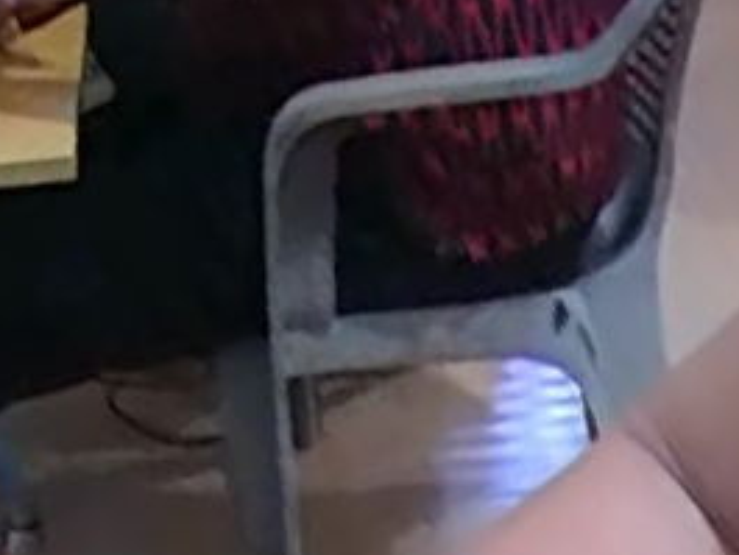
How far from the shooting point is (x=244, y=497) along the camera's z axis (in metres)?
1.634

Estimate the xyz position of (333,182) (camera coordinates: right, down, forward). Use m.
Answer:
(-0.023, -0.059, 1.038)

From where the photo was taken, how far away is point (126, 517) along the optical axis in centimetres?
157.6

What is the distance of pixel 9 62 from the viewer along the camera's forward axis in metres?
1.141

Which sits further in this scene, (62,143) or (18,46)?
(18,46)

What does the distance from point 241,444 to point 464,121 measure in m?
0.642

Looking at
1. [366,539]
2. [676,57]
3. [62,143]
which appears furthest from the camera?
[366,539]

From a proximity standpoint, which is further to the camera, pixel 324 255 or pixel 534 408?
pixel 534 408

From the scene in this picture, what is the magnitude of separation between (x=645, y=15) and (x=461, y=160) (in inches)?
5.78

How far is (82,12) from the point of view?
1192 mm

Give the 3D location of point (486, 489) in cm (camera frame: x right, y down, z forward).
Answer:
(11.2, 20.4, 161.3)

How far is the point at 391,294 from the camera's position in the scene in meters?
1.114

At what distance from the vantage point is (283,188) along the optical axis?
3.355ft

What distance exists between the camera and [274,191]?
102.4 cm

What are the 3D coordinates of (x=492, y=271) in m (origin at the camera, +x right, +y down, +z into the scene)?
(0.083, -0.004, 1.140)

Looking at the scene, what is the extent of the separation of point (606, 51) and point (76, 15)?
15.65 inches

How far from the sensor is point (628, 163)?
3.800 feet

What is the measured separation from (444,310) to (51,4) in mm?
356

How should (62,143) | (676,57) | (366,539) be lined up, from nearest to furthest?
(62,143), (676,57), (366,539)

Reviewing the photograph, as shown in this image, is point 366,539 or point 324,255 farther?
point 366,539

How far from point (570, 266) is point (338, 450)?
493 millimetres

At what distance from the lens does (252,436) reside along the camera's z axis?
1.623 metres

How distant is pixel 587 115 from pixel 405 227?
0.470 ft
